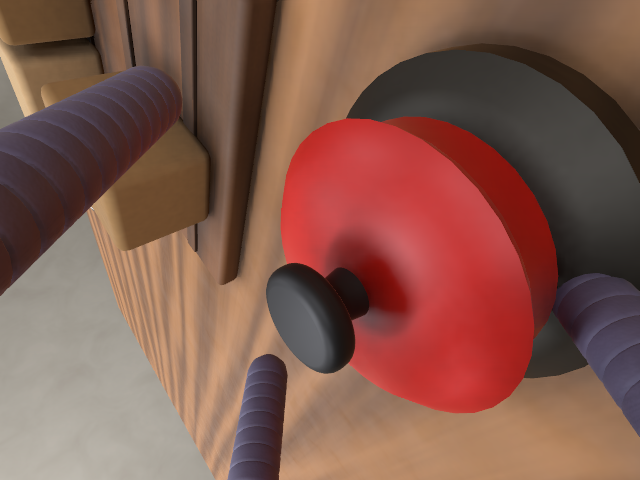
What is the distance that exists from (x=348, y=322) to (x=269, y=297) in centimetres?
2.3

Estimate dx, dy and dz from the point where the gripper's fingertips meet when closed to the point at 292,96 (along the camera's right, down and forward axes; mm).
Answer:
(-11, -63, 36)

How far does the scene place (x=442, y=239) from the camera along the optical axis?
3.02 inches

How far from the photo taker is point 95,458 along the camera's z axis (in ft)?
12.521

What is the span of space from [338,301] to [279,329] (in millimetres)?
24

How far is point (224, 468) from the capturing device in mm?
890

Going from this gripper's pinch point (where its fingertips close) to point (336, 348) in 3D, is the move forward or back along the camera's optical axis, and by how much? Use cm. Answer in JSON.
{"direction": "back", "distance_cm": 5.6}

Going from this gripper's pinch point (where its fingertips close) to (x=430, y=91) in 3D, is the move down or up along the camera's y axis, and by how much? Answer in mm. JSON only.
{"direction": "up", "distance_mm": 38}

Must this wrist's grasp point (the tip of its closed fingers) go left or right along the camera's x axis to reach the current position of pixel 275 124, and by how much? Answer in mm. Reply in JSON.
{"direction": "left", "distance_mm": 21}

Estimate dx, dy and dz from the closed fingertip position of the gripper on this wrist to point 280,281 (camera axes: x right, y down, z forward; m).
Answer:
(-0.008, 0.010, -0.050)

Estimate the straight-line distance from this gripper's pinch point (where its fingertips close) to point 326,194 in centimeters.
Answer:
4.4

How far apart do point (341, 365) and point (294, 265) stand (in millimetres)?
25

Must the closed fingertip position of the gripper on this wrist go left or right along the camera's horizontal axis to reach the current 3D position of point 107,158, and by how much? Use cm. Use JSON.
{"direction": "left", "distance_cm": 3.6}

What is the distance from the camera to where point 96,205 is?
0.227 meters

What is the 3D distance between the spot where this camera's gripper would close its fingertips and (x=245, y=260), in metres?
0.167

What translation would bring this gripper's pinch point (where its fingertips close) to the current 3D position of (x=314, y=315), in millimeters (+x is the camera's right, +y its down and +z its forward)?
(0, 17, -57)

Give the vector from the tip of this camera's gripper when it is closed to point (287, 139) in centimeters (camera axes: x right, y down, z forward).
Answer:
(-1.4, -4.8, 5.3)

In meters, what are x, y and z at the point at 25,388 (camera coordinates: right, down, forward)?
(-2.965, 1.495, 4.019)

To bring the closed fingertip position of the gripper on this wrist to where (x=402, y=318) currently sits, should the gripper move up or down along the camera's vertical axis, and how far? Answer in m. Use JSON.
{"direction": "down", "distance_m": 0.019}

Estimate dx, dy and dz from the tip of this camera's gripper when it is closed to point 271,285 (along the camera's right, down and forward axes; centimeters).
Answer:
(-1.0, 1.1, -4.6)
